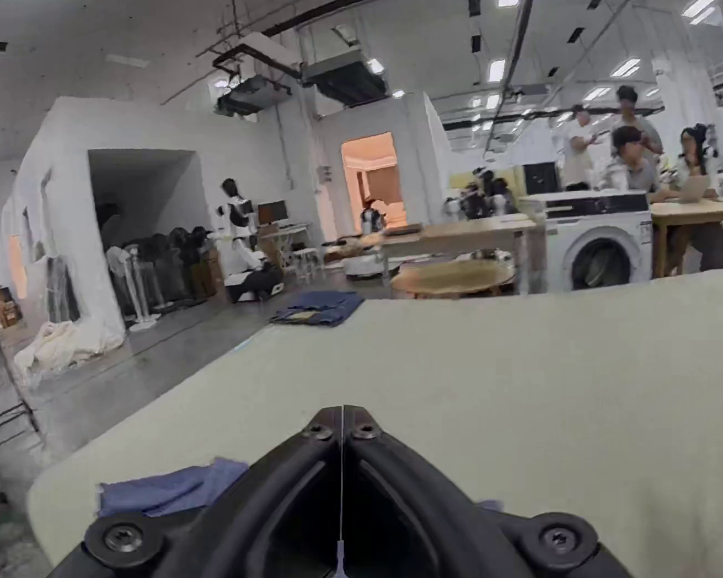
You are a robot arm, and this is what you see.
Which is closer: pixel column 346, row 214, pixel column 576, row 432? Pixel column 576, row 432.
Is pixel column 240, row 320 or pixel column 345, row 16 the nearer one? Pixel column 240, row 320.
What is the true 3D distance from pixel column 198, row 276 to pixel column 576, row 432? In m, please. Approximately 4.75 m.
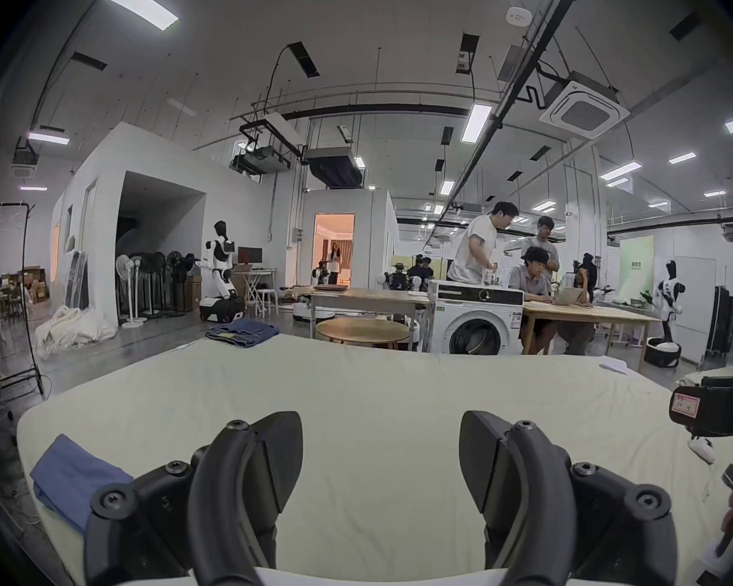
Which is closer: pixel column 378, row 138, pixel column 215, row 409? Pixel column 215, row 409.
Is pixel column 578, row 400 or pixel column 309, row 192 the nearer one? Pixel column 578, row 400.
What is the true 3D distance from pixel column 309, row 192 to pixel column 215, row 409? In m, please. Approximately 6.79 m.
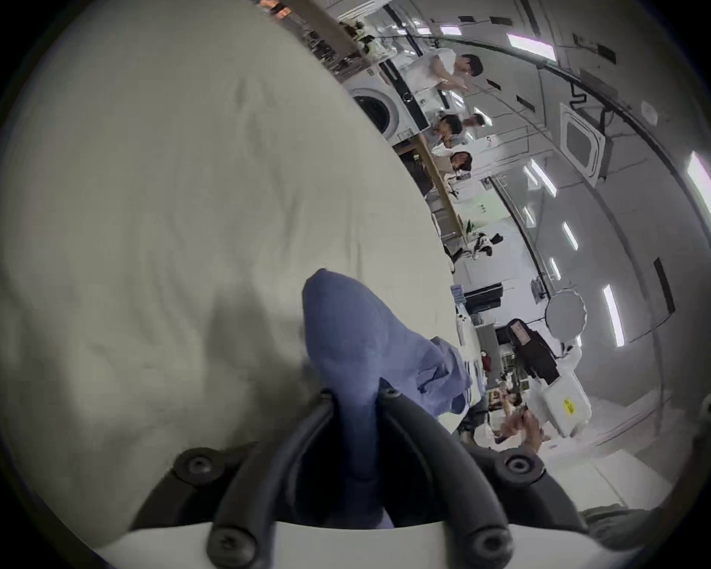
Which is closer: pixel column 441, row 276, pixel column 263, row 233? Pixel column 263, row 233.
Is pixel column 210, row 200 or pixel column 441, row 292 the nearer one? Pixel column 210, row 200.
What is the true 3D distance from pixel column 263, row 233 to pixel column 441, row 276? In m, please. Approximately 0.74 m.
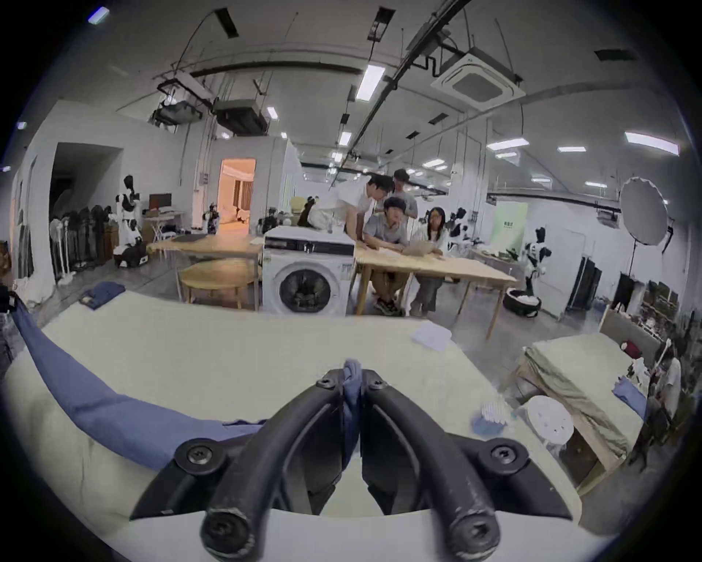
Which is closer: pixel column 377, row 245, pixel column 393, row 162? Pixel column 377, row 245.
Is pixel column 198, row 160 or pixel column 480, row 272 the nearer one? Pixel column 480, row 272.
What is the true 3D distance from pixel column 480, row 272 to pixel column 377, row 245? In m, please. Approximately 1.00 m.
